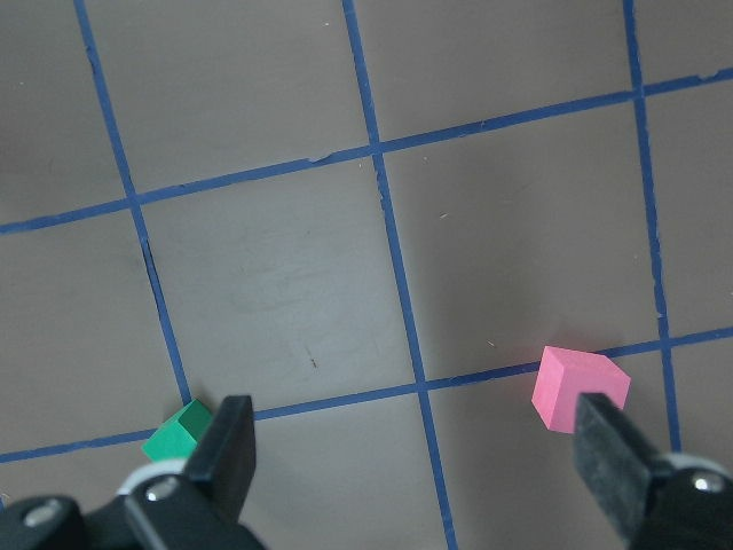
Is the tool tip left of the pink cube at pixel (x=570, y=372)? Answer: yes
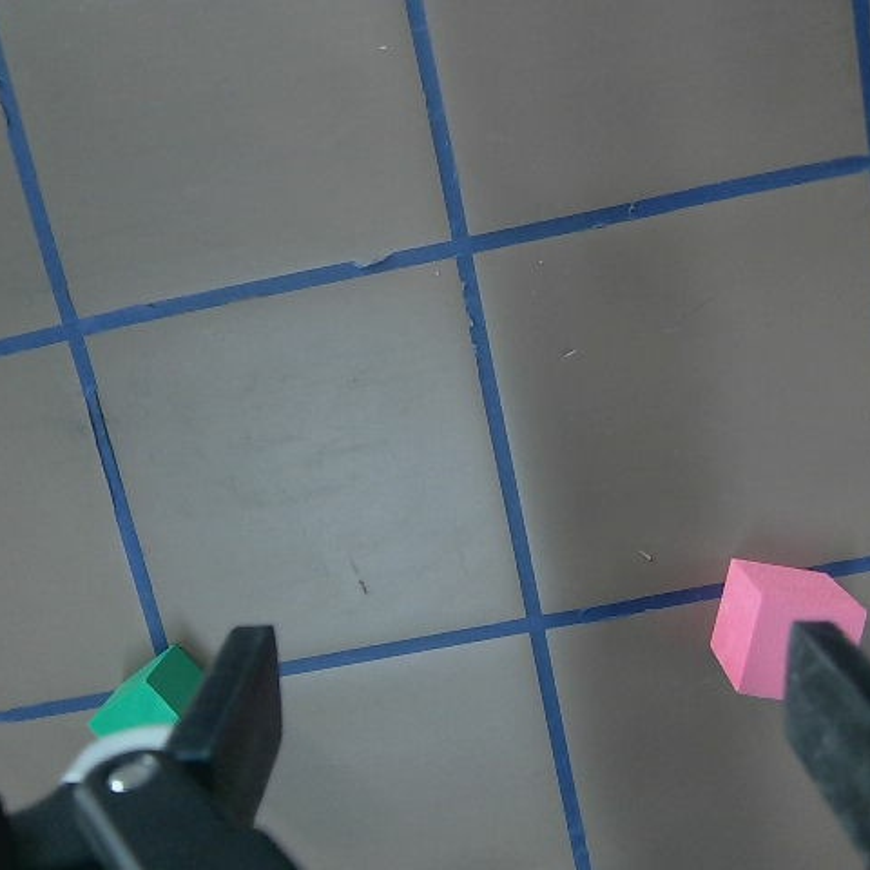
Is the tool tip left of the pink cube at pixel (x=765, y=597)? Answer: yes
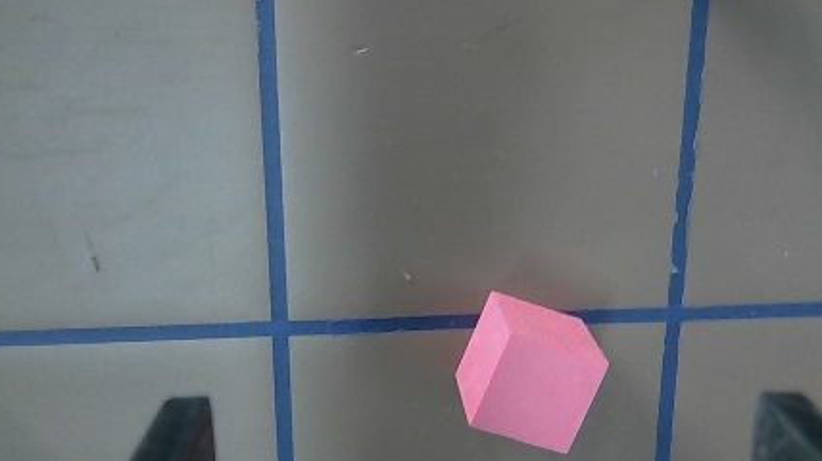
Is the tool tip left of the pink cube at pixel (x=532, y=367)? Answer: yes
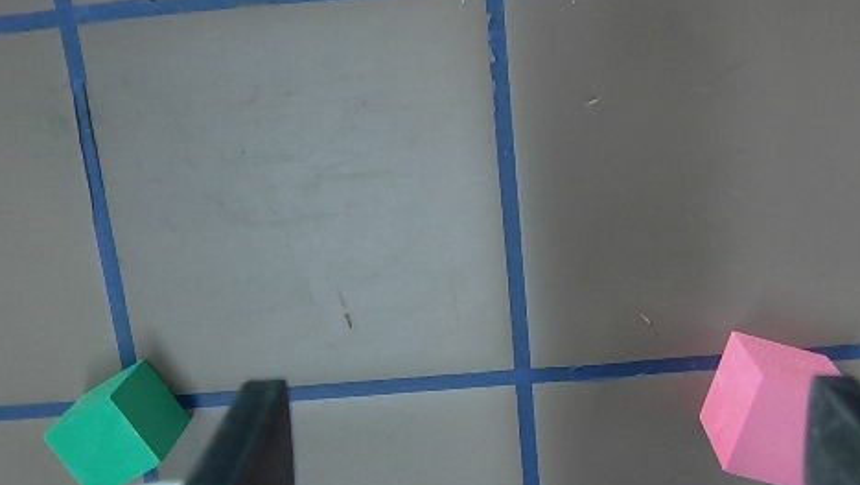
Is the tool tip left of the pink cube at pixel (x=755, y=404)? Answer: yes
